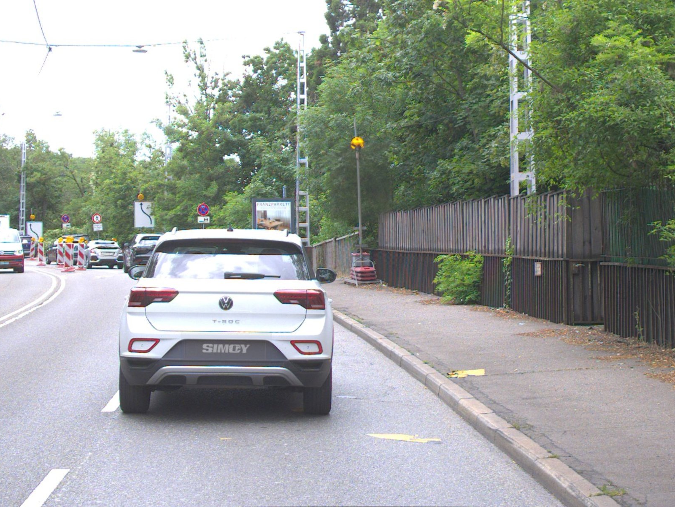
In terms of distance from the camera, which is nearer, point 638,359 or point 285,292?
point 285,292

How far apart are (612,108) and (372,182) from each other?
902 inches

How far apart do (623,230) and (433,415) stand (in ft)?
29.2

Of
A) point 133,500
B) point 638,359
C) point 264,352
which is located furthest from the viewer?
point 638,359

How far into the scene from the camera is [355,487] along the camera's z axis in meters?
8.76

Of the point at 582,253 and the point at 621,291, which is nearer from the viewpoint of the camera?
the point at 621,291

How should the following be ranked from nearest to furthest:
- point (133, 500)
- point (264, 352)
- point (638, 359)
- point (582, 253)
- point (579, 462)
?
1. point (133, 500)
2. point (579, 462)
3. point (264, 352)
4. point (638, 359)
5. point (582, 253)

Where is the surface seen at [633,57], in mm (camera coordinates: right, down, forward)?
(3043, -1996, 14815)

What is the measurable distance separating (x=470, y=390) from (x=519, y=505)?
5.11 meters

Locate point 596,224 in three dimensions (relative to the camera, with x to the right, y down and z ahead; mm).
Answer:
(3698, -408, 20599)

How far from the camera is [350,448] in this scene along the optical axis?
1061 cm

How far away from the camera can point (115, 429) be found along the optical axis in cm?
1127

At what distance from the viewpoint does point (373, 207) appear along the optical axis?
38354 mm

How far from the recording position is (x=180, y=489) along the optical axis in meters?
8.68

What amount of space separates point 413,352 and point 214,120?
2419 inches

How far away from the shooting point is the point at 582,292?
67.3 feet

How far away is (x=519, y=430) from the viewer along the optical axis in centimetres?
1065

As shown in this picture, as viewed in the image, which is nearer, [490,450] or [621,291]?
[490,450]

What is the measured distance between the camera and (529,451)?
9810mm

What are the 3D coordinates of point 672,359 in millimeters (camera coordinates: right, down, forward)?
(3520, 1104, 15136)

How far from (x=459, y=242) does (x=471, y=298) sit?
3417 millimetres

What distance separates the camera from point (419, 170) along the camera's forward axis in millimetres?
39851

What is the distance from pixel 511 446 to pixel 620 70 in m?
7.06
